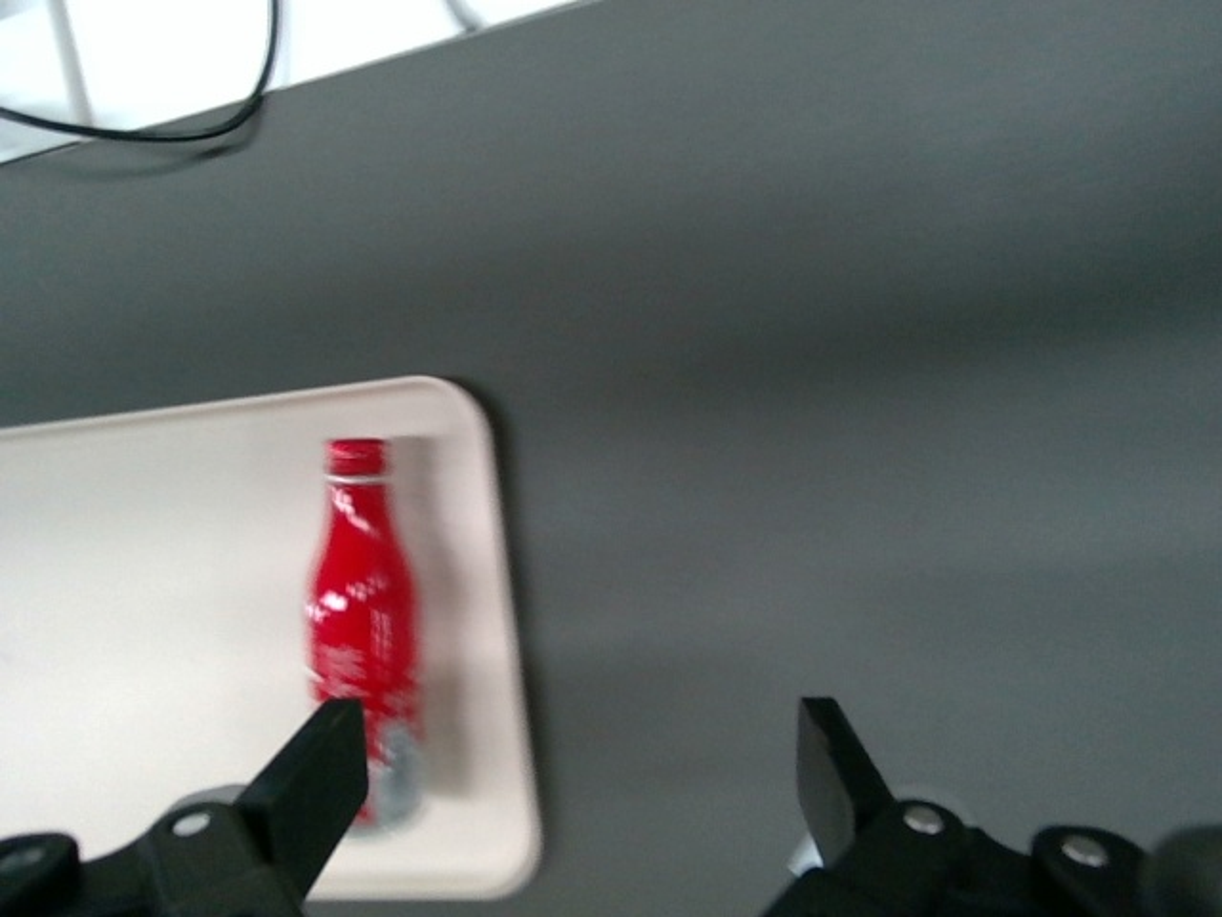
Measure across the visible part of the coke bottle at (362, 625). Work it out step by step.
True size: about 18.7 cm
Edges: (354, 439), (371, 826)
Size in pixels = sqrt((371 - 354)^2 + (826 - 439)^2) = 387 px
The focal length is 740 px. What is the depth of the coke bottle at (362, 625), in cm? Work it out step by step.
Depth = focal length * true size / size in pixels = 740 * 18.7 / 387 = 35.8 cm
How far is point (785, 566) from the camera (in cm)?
34.2
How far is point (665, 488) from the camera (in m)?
0.349
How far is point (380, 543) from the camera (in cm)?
35.0
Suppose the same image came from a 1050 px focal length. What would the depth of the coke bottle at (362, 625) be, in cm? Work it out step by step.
Depth = focal length * true size / size in pixels = 1050 * 18.7 / 387 = 50.7 cm
